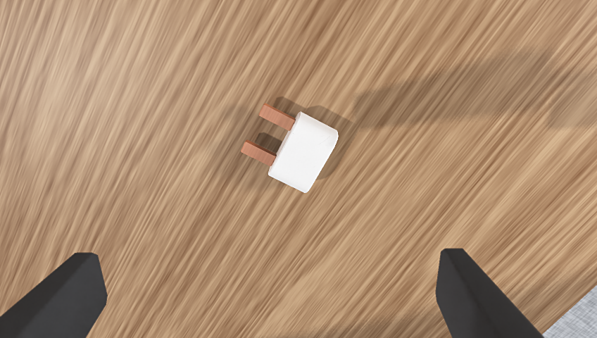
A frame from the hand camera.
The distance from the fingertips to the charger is 3.9 inches.
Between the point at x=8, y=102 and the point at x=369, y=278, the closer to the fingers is the point at x=369, y=278.
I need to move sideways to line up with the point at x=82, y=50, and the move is 4.1 inches left.
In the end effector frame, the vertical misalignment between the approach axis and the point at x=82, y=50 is 1.8 inches up.
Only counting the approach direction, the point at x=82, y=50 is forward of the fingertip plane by 4.8 inches.
